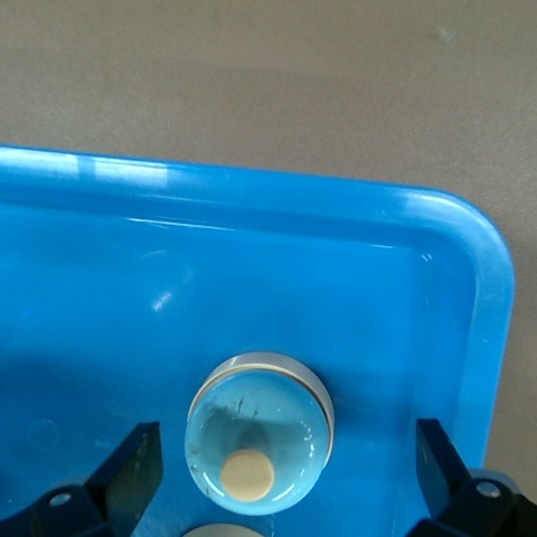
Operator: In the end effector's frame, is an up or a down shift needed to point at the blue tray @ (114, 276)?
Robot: up
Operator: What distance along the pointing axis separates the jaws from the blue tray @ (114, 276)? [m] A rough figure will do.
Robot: 0.03
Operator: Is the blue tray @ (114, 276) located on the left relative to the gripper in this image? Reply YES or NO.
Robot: YES
